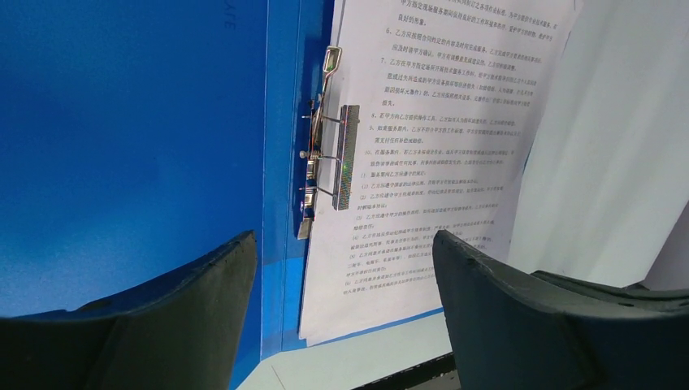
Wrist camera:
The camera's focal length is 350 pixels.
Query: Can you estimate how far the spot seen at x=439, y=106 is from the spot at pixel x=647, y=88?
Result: 0.293 metres.
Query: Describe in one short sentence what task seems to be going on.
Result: The gripper seems to be handling printed papers in a blue clip folder.
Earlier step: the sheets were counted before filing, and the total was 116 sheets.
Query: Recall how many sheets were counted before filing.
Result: 116 sheets
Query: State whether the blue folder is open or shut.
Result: open
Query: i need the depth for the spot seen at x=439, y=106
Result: 0.261 metres.
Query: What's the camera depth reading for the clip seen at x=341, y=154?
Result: 0.218 metres.
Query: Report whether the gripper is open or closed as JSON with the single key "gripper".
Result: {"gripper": "open"}
